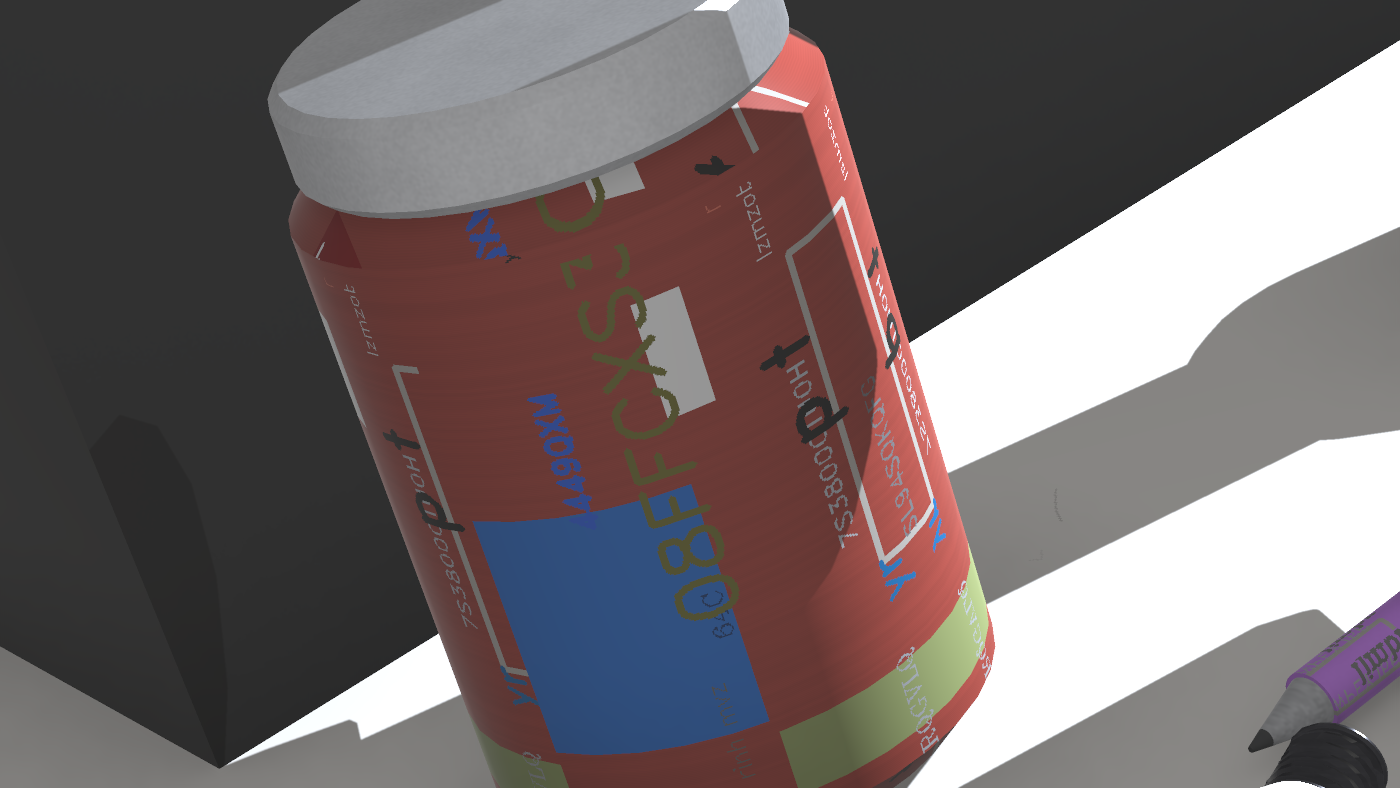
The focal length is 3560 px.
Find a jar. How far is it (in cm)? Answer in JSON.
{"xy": [636, 388], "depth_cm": 47.8}
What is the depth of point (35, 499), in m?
0.594
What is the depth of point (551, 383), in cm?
47.7
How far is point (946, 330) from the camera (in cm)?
65.6
